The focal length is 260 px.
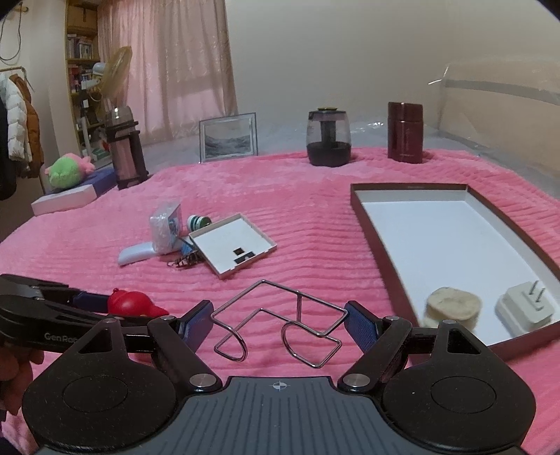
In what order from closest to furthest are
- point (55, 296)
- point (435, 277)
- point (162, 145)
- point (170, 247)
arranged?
point (55, 296)
point (435, 277)
point (170, 247)
point (162, 145)

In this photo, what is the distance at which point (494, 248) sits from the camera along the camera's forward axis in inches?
11.52

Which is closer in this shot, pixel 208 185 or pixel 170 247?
pixel 170 247

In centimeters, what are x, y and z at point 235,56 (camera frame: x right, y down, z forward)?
(-23.7, -101.9, 116.8)

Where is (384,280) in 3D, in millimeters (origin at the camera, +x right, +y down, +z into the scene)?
(117, 42, 269)

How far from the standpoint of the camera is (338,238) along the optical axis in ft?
1.171

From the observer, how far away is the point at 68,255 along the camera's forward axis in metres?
0.416

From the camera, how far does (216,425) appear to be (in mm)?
41

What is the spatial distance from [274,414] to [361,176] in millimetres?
575

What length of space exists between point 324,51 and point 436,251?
53.49 inches

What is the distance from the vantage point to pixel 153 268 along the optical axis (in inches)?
13.58

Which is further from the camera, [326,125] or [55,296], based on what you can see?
[326,125]

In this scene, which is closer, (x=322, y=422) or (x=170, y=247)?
(x=322, y=422)

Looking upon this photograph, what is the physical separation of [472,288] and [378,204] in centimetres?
23.5

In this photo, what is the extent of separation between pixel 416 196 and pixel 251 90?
1196 mm

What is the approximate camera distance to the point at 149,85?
182.8 centimetres

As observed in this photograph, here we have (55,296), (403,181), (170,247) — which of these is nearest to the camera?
(55,296)

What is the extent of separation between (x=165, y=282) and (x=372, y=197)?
0.362 m

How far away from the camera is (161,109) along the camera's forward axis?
1.943 m

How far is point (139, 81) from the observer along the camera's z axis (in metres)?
1.789

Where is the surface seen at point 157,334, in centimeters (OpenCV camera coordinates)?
(-4.0, 3.1, 7.7)

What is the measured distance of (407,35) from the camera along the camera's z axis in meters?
1.034

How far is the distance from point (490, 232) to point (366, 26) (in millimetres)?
1414
